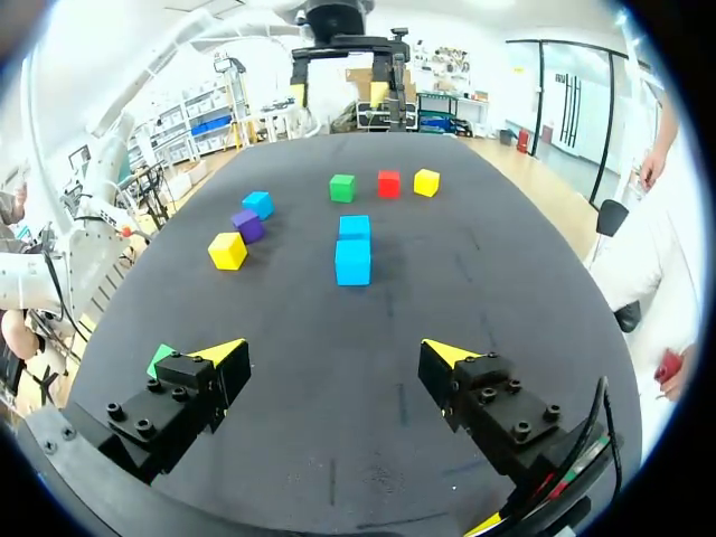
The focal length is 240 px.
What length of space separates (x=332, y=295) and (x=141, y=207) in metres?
3.364

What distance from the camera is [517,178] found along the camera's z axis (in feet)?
6.920

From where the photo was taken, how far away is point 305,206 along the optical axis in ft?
1.091

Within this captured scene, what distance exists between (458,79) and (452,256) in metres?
4.850

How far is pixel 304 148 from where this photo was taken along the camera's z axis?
0.563 meters

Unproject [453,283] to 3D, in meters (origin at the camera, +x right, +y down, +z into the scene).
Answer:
(0.106, 0.023, 0.208)

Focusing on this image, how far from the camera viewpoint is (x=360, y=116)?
3142mm

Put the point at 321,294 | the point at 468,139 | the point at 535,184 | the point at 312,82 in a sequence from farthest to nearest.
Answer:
the point at 468,139
the point at 312,82
the point at 535,184
the point at 321,294

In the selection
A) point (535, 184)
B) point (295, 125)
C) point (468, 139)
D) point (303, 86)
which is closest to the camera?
point (303, 86)

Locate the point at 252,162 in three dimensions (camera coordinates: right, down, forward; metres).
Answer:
(-0.225, -0.243, 0.527)

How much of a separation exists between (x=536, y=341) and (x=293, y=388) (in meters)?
0.207

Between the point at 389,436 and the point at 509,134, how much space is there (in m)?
4.982

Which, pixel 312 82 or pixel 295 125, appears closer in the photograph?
pixel 295 125

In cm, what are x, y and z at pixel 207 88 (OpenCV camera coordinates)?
(-242.2, -308.2, 289.5)

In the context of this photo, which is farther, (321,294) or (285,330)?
(321,294)

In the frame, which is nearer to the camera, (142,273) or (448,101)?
(142,273)

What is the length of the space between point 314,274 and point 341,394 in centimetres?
12.0

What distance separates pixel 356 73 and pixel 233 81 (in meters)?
2.154

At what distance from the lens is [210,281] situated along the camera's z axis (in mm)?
235

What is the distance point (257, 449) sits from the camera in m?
0.113

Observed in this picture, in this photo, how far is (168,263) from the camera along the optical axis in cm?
26.5

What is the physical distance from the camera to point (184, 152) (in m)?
3.578

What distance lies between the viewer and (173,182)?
87.62 inches
